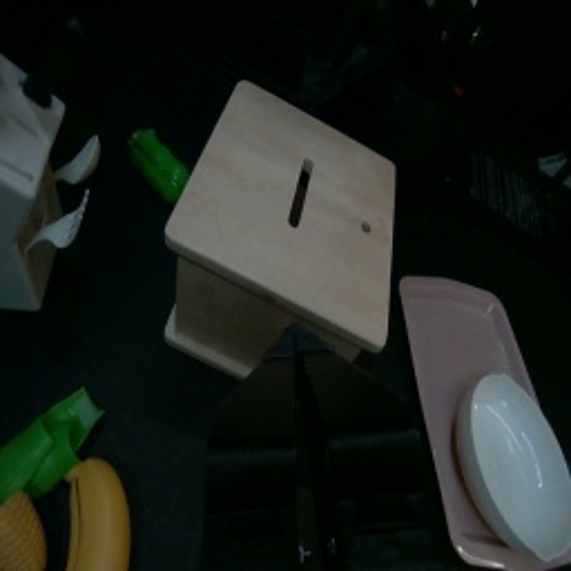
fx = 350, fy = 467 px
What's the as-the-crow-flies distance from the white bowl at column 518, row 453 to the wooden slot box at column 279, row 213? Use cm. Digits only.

27.7

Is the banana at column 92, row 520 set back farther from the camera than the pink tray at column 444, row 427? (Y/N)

N

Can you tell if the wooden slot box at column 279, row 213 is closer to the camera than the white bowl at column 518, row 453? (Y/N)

Y

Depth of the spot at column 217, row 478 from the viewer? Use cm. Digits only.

7.1

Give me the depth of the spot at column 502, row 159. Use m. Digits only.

0.574

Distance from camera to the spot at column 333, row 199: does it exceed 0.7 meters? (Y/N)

N

